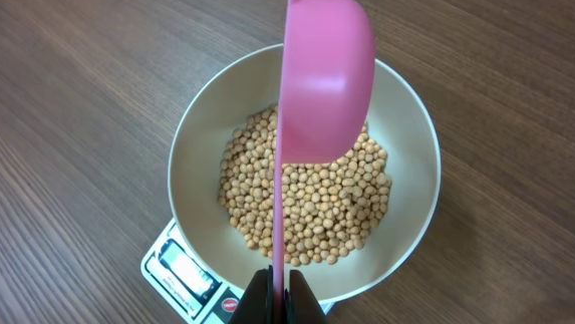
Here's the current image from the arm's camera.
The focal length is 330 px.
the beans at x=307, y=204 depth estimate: 0.233 meters
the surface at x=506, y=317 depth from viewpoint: 0.246 meters
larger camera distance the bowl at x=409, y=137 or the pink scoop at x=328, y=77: The bowl
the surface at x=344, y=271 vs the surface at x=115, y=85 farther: The surface at x=115, y=85
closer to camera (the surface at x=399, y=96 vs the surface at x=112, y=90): The surface at x=399, y=96
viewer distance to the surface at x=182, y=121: 0.217 meters
